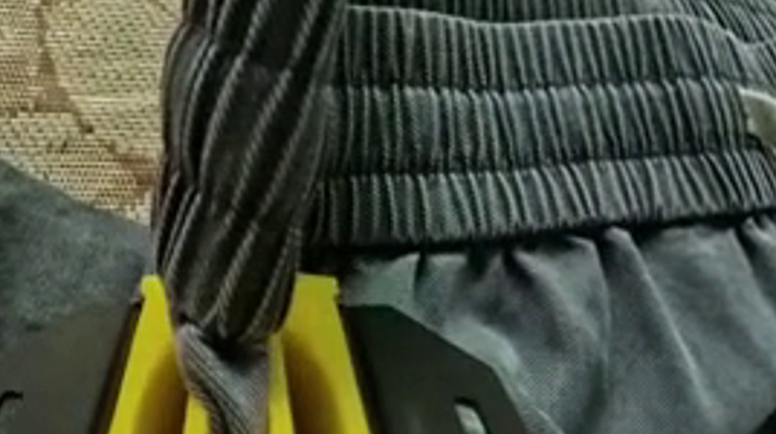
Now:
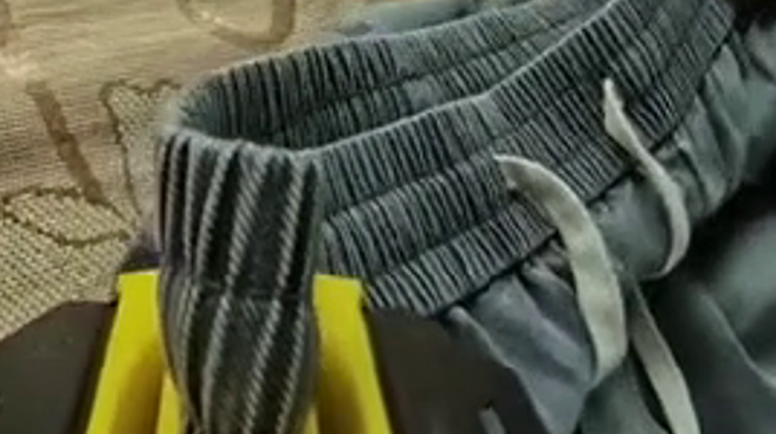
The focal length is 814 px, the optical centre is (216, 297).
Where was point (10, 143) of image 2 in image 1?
out of view
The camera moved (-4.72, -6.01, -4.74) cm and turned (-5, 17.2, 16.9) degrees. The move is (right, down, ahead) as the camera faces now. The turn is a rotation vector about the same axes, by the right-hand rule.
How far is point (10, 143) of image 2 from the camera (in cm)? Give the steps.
Match in image 1: out of view, so can't triangulate
Depth by eye: about 23.6 cm
